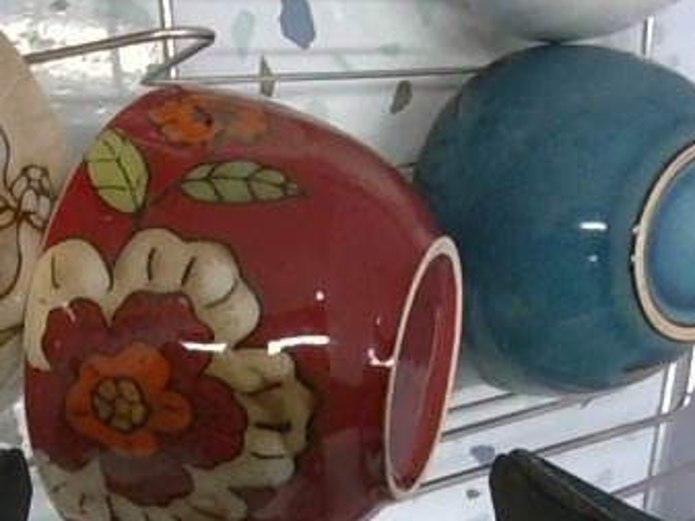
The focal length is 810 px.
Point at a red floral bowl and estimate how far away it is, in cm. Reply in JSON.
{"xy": [244, 299], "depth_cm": 14.4}
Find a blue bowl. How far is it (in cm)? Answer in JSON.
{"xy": [603, 200], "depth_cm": 22.6}
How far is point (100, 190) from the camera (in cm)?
15.2
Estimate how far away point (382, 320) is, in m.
0.151
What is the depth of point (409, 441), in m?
0.168
